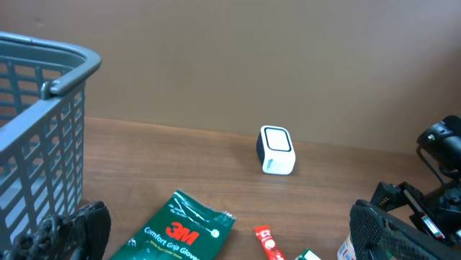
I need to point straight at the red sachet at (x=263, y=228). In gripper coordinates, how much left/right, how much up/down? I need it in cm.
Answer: Move the gripper 6.4 centimeters to the right and 31.0 centimeters down.
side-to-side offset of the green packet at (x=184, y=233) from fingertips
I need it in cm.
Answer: It comes to 8.1 centimeters to the left.
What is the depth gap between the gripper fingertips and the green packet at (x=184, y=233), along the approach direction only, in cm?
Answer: 21.5 centimeters from the fingertips.
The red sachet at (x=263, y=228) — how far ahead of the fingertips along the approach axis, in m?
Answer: About 0.263 meters along the axis.
